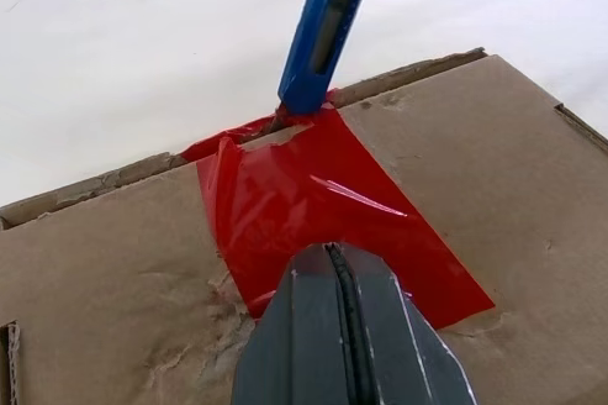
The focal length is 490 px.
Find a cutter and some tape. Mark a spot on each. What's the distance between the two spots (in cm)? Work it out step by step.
Cutter: pixel (327, 20), depth ≈ 12.2 cm
Tape: pixel (321, 198), depth ≈ 11.6 cm
Gap across the image ≈ 4.5 cm
Depth gap = 12.2 − 11.6 = 0.6 cm
Straight-line distance = √(gap across the image² + depth gap²) = √(4.5² + 0.6²) = 4.5 cm
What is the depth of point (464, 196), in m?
0.12
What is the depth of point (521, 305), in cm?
10.2
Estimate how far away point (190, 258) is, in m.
0.11
